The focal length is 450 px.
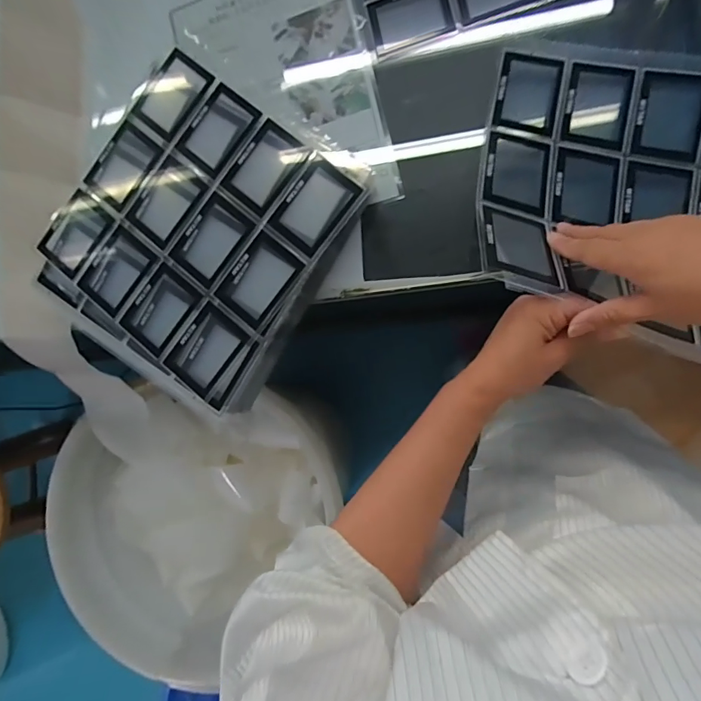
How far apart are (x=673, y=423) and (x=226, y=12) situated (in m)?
0.893

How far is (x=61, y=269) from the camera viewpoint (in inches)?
19.70

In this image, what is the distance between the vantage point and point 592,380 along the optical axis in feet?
2.695

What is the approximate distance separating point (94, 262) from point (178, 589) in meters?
0.737

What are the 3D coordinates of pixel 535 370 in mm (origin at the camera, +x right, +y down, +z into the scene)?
(155, 17, 376)

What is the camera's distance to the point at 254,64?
51.3 cm

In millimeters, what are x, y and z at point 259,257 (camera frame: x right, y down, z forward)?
(-94, -97, 463)

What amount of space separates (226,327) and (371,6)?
0.387 m

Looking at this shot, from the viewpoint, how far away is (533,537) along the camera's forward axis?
1.071 ft

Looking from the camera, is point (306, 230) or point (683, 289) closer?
point (683, 289)

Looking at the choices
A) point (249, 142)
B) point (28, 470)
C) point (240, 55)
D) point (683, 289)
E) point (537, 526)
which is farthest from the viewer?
point (28, 470)

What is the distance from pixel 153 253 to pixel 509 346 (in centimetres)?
37.7

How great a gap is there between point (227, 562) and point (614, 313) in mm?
917

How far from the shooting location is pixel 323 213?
44.7 centimetres

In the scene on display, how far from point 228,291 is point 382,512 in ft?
0.883

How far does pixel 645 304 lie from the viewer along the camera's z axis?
318mm

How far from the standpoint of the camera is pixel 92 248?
495mm

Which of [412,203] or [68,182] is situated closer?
[412,203]

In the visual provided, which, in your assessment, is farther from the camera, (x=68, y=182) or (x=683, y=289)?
(x=68, y=182)

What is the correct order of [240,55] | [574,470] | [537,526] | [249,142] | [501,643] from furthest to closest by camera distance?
1. [240,55]
2. [249,142]
3. [574,470]
4. [537,526]
5. [501,643]

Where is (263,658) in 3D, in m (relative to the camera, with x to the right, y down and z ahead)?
(-0.056, 0.199, 0.289)

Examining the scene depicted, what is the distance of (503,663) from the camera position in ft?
0.651

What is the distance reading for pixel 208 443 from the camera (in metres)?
0.893
